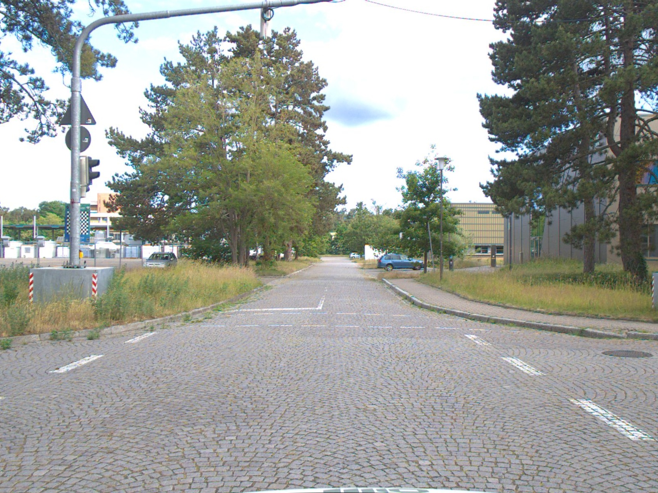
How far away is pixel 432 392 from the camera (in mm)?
7184

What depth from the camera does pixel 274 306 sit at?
19.1m

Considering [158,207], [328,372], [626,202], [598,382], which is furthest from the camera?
[158,207]

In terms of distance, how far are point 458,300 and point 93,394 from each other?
15.0 metres

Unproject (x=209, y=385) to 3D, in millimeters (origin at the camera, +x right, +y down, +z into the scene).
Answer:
(-1358, 1512, 7593)

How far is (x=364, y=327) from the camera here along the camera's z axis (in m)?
13.6

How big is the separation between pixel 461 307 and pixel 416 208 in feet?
72.4

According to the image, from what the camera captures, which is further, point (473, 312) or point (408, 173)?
point (408, 173)

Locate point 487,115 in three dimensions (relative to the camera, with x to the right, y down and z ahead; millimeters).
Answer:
(7964, -6280, 33125)

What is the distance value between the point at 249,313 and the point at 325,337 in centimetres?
591

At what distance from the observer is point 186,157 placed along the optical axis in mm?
42499

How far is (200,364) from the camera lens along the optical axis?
9.07 metres

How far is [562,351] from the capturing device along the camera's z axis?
10392mm

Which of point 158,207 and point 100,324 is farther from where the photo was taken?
point 158,207

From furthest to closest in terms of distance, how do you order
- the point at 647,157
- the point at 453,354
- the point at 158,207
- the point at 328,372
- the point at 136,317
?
the point at 158,207 → the point at 647,157 → the point at 136,317 → the point at 453,354 → the point at 328,372

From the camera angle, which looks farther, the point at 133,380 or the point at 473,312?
the point at 473,312

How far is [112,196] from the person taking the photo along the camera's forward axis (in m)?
52.0

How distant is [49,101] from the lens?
20695 mm

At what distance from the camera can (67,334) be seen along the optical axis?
11849 millimetres

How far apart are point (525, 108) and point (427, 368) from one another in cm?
2443

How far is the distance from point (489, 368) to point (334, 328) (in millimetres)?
5131

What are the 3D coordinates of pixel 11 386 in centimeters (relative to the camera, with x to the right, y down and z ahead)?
(-362, 152, 765)

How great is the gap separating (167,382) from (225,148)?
39518mm
